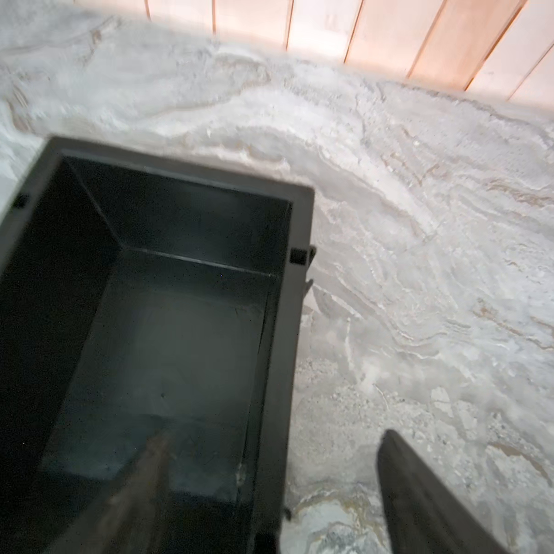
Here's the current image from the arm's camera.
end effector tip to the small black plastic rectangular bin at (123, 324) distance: 129 millimeters
